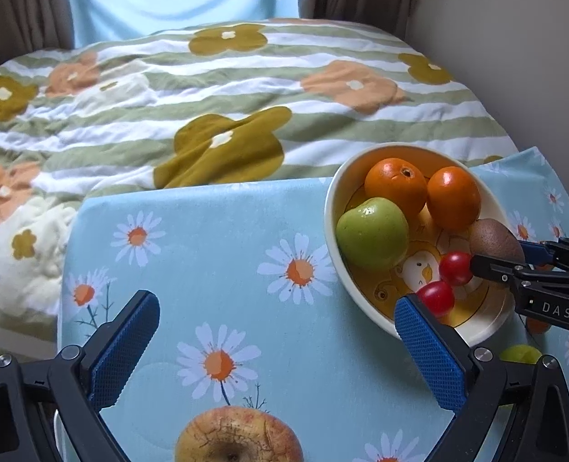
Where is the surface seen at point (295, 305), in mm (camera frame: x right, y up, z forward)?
(8, -57, 207)

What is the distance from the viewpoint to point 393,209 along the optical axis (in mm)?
188

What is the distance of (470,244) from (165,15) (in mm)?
1438

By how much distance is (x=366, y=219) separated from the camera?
0.604ft

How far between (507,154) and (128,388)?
0.871m

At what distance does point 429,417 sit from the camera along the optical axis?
16.3 centimetres

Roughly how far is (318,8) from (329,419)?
1471 millimetres

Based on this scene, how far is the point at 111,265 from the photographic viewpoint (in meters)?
0.208

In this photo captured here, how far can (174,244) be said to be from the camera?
0.225 m

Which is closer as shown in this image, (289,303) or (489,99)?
(289,303)

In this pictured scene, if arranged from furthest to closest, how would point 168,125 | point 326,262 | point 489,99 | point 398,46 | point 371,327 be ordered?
point 398,46 → point 489,99 → point 168,125 → point 326,262 → point 371,327

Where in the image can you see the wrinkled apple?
(238, 456)

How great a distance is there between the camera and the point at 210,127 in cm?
55.3

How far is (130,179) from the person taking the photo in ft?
1.597

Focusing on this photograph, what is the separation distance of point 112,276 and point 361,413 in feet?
0.738

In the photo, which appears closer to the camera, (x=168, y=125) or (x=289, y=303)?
(x=289, y=303)

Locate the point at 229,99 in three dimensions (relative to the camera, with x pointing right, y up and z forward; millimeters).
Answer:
(-133, 315, 609)

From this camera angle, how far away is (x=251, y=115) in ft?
1.885
